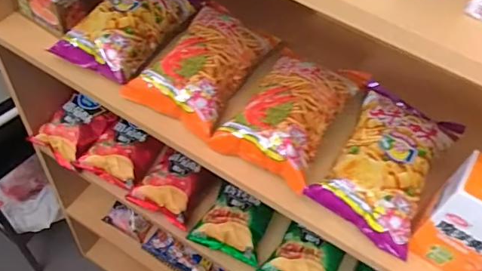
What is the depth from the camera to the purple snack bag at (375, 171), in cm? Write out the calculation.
Edge pixels: (448, 121), (383, 251)
True size across the line of sight ≈ 19.0 cm
Size in the image = √((448 - 383)² + (251 - 121)²) = 145 px
Focal length ≈ 460 px
Distance = focal length · true size / size in the image = 460 · 19.0 / 145 = 60.3 cm
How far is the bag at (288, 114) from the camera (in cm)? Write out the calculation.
Edge pixels: (365, 73), (295, 192)
True size across the line of sight ≈ 19.4 cm
Size in the image = √((365 - 295)² + (192 - 73)²) = 138 px
Distance = focal length · true size / size in the image = 460 · 19.4 / 138 = 64.7 cm
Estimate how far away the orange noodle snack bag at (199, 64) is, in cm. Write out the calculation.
Edge pixels: (233, 16), (163, 114)
True size across the line of sight ≈ 18.0 cm
Size in the image = √((233 - 163)² + (114 - 16)²) = 120 px
Distance = focal length · true size / size in the image = 460 · 18.0 / 120 = 69.0 cm
